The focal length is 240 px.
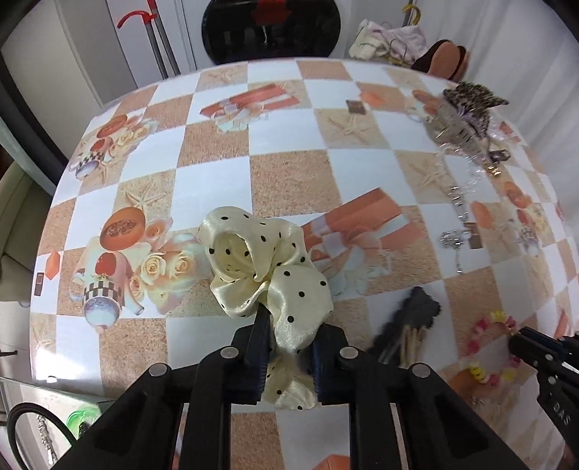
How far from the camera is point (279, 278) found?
93 millimetres

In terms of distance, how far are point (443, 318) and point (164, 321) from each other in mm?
195

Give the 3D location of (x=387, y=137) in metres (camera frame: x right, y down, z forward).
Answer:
(0.098, -0.099, 0.206)

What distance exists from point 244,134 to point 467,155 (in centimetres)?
25.2

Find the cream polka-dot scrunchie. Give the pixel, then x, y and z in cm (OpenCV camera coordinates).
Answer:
(265,276), at (-1.0, 1.8, 9.7)

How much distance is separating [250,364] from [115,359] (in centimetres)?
13.0

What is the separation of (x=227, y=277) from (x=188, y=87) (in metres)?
0.278

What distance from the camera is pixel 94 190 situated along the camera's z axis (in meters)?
0.180

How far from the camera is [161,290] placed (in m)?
0.142

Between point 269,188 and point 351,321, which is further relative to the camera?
point 269,188

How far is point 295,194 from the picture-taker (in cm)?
17.5

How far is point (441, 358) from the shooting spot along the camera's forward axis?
0.400 feet

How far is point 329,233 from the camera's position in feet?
0.529

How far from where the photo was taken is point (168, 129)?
0.685 ft

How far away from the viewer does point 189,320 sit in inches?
5.29

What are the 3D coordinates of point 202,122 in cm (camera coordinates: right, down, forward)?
(-8.9, -11.7, 21.1)

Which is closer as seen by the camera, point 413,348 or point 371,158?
point 413,348

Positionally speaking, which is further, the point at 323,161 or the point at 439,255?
the point at 323,161
